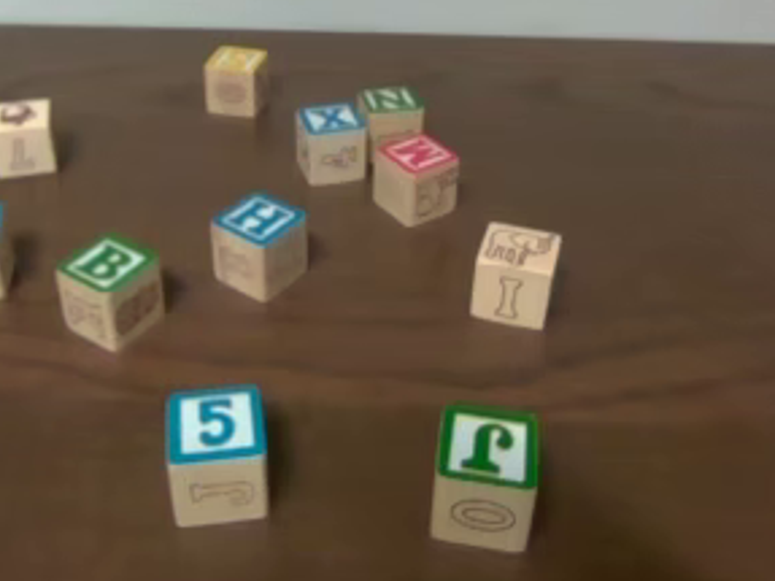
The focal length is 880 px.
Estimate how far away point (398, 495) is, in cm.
28.8
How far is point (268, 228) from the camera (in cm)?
36.4
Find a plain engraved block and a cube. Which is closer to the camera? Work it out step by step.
Plain engraved block: pixel (522, 252), depth ≈ 35.0 cm
Cube: pixel (214, 460), depth ≈ 26.3 cm
Depths: 26.3 < 35.0
Answer: cube
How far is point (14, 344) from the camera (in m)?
0.35
